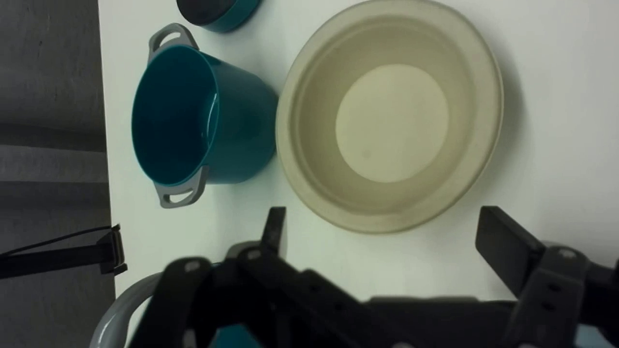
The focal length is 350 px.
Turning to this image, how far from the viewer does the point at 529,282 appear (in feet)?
0.308

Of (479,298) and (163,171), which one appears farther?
(163,171)

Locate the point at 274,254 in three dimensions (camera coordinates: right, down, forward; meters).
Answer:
(-0.012, 0.027, 0.118)

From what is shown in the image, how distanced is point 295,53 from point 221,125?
0.351ft

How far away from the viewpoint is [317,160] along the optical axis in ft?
0.910

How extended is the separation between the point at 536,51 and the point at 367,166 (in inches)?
5.08

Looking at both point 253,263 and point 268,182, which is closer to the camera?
point 253,263

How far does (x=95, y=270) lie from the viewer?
0.715 meters

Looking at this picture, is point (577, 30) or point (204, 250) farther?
point (204, 250)

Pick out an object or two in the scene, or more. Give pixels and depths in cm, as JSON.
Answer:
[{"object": "glossy teal pot", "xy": [239, 123], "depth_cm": 27.7}, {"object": "matt beige bowl", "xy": [391, 123], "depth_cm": 26.3}]

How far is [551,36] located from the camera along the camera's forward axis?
0.213m

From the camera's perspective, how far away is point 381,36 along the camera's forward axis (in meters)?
0.250

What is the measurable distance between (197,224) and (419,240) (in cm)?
23.9

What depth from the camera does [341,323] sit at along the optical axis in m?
0.079

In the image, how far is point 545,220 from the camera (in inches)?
8.27

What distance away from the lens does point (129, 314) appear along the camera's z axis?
0.859ft

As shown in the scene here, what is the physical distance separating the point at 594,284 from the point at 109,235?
1.682 ft

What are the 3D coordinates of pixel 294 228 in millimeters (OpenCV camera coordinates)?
(-14, 48, 309)
